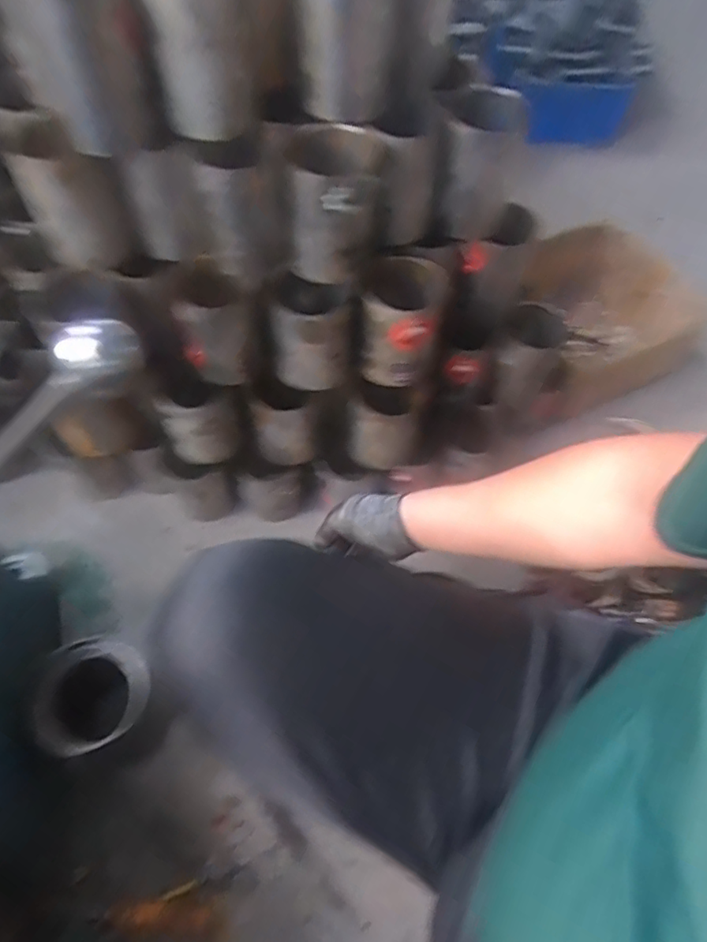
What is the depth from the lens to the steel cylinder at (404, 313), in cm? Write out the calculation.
Opposite edges: (412, 256), (383, 386)
Actual size across the view ≈ 16.7 cm
Size in the image = sqrt((412 - 383)^2 + (386 - 256)^2) = 133 px
Focal length ≈ 600 px
Depth = focal length * actual size / size in the image = 600 * 16.7 / 133 = 75.3 cm
